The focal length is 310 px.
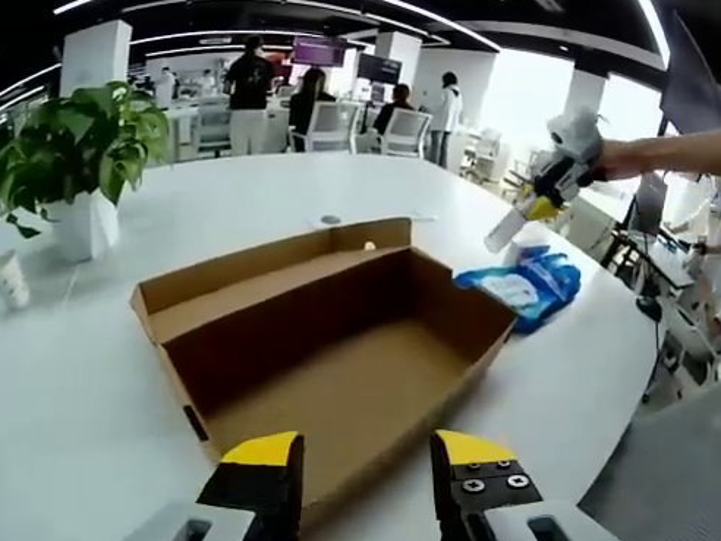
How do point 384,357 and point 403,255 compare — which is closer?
point 384,357

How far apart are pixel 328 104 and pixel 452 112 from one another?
1648mm

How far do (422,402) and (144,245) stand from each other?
1.662 feet

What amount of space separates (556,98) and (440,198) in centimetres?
504.8

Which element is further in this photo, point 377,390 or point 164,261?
point 164,261

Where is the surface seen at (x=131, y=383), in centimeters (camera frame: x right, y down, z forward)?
(-24.0, 10.9, 24.0)

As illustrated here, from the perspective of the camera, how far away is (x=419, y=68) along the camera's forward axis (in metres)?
5.702

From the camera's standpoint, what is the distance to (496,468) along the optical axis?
7.1 cm

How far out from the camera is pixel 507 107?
4.475 meters

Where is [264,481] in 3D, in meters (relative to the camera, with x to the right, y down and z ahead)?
(-0.028, 0.058, 0.069)

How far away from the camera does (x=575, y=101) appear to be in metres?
3.606

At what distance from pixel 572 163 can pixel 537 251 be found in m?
0.205

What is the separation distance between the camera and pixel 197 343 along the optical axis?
0.735 feet

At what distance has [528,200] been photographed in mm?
422

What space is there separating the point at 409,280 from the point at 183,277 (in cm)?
27.7

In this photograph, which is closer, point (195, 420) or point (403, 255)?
point (195, 420)

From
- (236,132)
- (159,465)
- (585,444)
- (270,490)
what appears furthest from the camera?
(236,132)

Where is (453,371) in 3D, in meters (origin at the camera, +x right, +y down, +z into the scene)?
(0.104, 0.112, 0.323)

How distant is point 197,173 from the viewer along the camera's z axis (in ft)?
2.595

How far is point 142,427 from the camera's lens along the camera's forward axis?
0.676 ft

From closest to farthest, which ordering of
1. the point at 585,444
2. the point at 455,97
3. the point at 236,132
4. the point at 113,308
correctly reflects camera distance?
the point at 585,444, the point at 113,308, the point at 236,132, the point at 455,97

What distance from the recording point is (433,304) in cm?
36.0

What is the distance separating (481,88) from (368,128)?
296.9 cm
